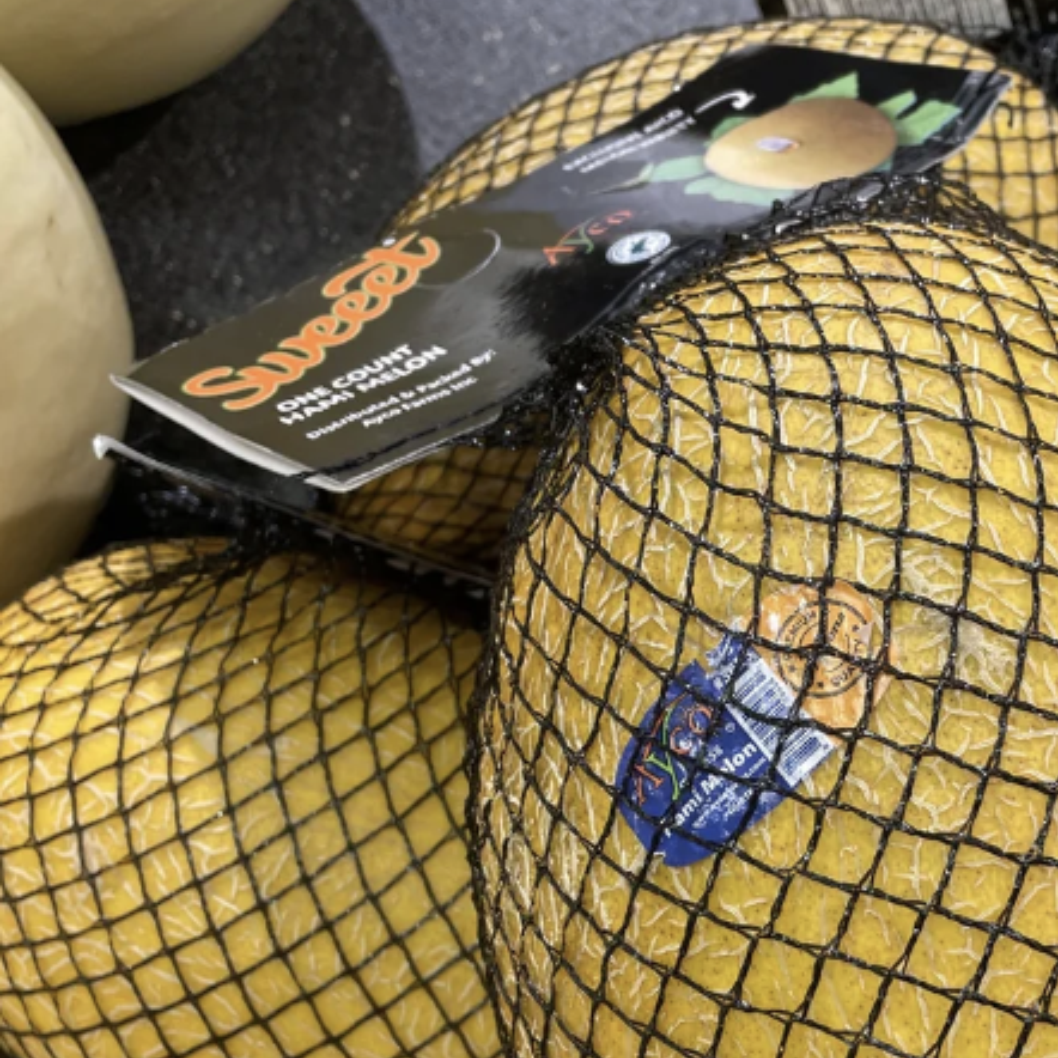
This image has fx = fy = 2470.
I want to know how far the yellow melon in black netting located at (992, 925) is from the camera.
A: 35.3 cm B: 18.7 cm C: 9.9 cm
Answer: A: 35.3 cm
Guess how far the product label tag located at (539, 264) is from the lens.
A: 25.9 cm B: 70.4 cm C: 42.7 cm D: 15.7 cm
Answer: C: 42.7 cm
